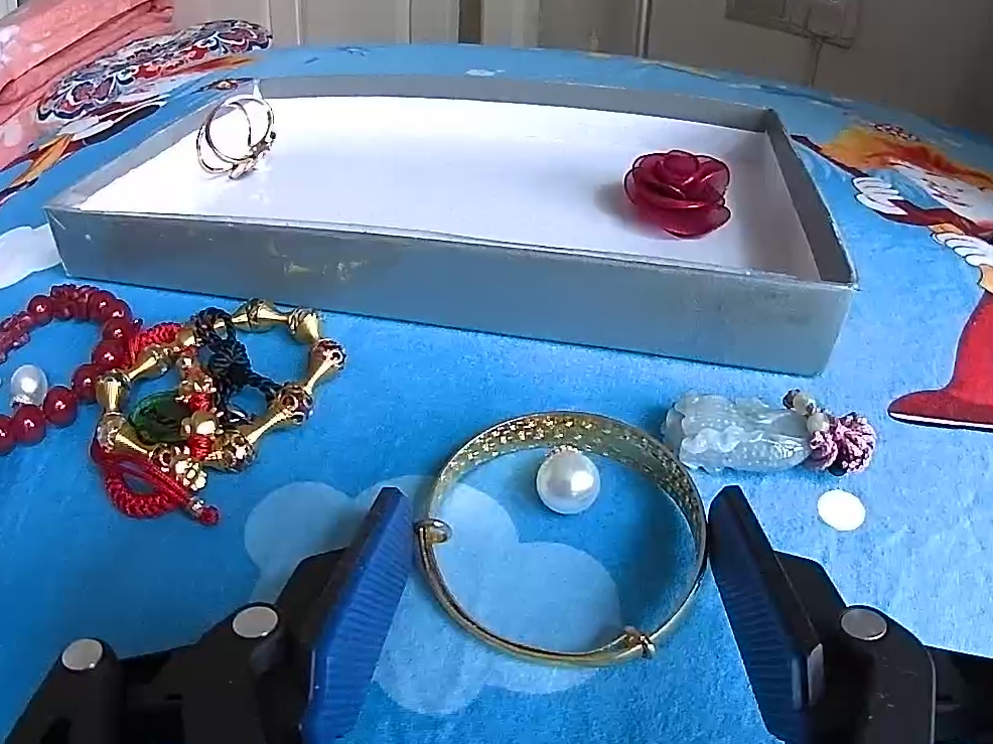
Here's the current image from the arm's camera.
Prompt: In a re-render with exponential distance fog, which would show weaker contrast, the red rose at column 678, row 194 or the pearl?
Response: The red rose.

Prompt: If they were matching objects, which would take up fewer pixels in this wrist-camera shot, the red rose at column 678, row 194 or the pearl?
Response: The red rose.

Prompt: Suppose the picture is drawn on a screen starting at its top row. Which shows up first, the red rose at column 678, row 194 or the pearl?
Response: The red rose.

Prompt: If a claw at its widest opening fit the red rose at column 678, row 194 with no room to spare, could it pick up the pearl?
Response: Yes.

Prompt: Could the robot's hand less easily wrap fully around the pearl than around the red rose at column 678, row 194?
Response: No.

